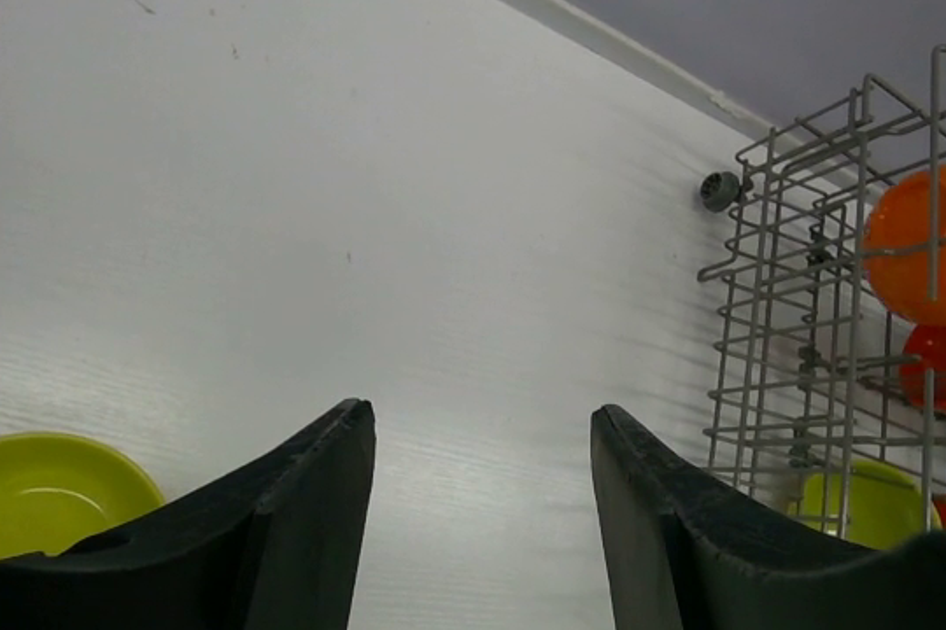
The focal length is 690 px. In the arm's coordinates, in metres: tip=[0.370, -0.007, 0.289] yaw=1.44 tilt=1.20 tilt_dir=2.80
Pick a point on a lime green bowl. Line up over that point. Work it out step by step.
Lime green bowl: pixel (25, 492)
Spot straight below the gripper: (259, 475)
Gap right in the image ≈ -0.107 m
Gap up in the image ≈ -0.011 m
Image right, in the arm's axes = (cos(yaw), sin(yaw)) = (cos(1.44), sin(1.44)) = (0.130, 0.991)
Image up, in the arm's axes = (-sin(yaw), cos(yaw)) = (-0.991, 0.130)
Move = gap right × image right + gap up × image up = -0.107 × (0.130, 0.991) + (-0.011) × (-0.991, 0.130) = (-0.003, -0.107) m
New position = tip + move = (0.370, -0.007) + (-0.003, -0.107) = (0.367, -0.114) m
Length of the move = √((-0.003)² + (-0.107)²) = 0.107 m
Lined up to begin with (within 0.02 m)? 0.107 ≥ 0.02, so no
